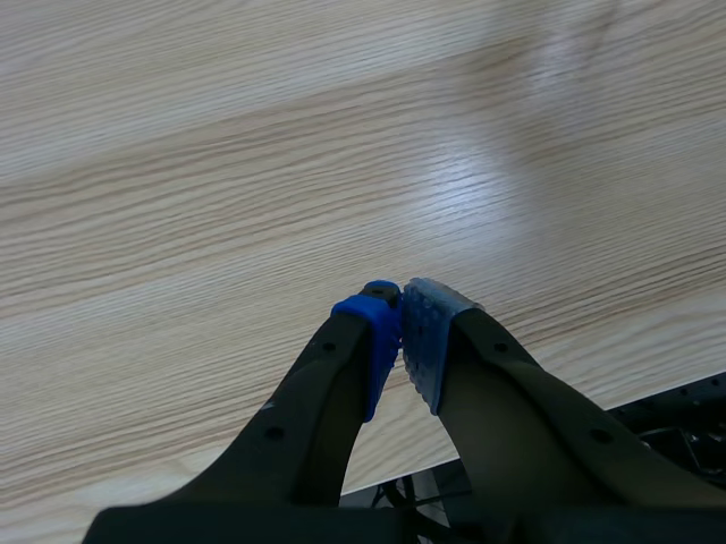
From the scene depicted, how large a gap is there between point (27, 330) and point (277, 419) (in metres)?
0.214

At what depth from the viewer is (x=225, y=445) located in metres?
0.201

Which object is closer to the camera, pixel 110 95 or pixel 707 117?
pixel 707 117

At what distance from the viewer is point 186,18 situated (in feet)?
0.873

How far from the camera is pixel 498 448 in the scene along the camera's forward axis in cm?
8.6

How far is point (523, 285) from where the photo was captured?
213 millimetres

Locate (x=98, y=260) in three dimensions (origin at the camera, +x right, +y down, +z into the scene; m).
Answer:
(-0.138, -0.011, 0.227)

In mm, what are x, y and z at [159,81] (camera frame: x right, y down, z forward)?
(-120, -116, 255)

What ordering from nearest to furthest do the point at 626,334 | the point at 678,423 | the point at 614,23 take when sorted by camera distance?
the point at 626,334, the point at 614,23, the point at 678,423

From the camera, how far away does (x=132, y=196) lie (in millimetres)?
236

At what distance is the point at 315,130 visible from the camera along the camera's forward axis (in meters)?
0.241

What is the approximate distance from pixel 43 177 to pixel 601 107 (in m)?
0.305

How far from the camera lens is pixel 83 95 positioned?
25.5 centimetres

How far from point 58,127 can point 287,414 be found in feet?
0.864

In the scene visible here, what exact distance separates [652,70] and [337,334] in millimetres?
250

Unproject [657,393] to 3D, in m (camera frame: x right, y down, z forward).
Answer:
(0.130, 0.051, 0.197)

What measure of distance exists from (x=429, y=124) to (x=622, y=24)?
0.127 m

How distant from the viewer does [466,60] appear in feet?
0.814

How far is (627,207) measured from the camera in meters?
0.220

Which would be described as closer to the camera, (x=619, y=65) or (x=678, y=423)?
(x=619, y=65)

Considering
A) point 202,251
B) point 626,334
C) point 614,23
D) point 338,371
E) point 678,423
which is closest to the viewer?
point 338,371

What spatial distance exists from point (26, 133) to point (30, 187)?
3.5cm
